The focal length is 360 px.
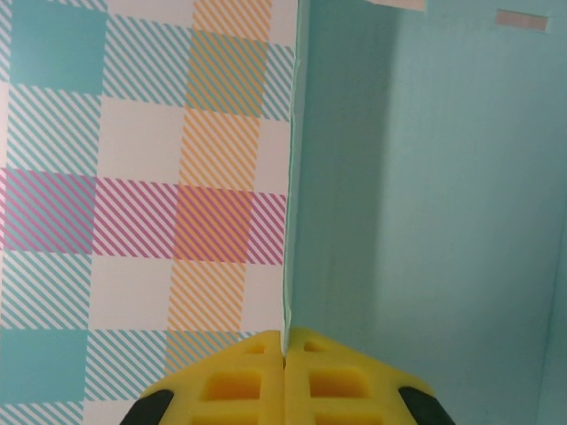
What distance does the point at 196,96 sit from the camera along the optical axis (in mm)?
408

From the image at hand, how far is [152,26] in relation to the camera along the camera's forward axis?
0.39 m

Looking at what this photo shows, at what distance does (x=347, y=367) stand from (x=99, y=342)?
16.81 inches

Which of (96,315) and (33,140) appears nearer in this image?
(33,140)

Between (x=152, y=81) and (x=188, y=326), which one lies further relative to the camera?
(x=188, y=326)

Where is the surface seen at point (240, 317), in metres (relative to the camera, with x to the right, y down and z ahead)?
(-0.053, 0.130, 0.444)

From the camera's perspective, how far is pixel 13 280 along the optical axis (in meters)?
0.39

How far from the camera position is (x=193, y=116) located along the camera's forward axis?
16.12 inches

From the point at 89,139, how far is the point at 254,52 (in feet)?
0.69

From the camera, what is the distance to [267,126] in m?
0.43

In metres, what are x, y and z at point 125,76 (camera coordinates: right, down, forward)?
(-0.172, -0.149, 0.390)

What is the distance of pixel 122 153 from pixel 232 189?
0.13 metres

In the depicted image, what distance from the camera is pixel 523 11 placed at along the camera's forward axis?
13.4cm

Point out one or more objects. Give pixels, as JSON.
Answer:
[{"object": "paper box", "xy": [433, 223]}]

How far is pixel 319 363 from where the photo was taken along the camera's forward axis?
2.84 inches

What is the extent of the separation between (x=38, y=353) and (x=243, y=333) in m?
0.23

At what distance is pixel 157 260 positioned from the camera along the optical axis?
1.368ft

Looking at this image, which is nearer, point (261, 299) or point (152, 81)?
point (152, 81)
